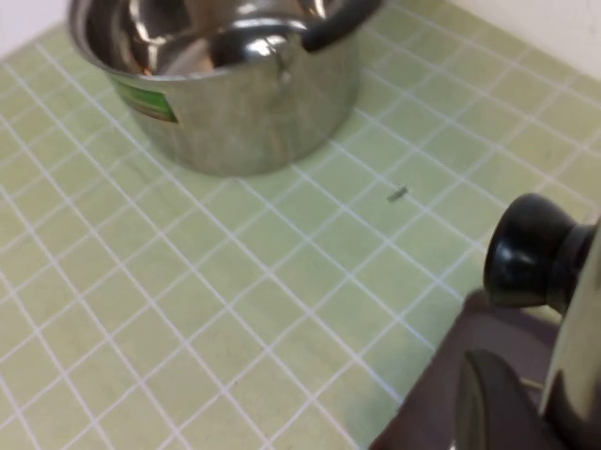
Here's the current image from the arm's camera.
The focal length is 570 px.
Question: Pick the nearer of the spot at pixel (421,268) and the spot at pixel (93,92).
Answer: the spot at pixel (421,268)

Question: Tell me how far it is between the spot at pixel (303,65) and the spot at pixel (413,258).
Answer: ~163 mm

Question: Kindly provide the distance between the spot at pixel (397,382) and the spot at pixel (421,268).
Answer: ~87 mm

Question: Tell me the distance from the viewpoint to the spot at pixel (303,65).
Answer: ~416 mm

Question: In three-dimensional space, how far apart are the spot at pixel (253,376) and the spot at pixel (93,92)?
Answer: ~364 mm

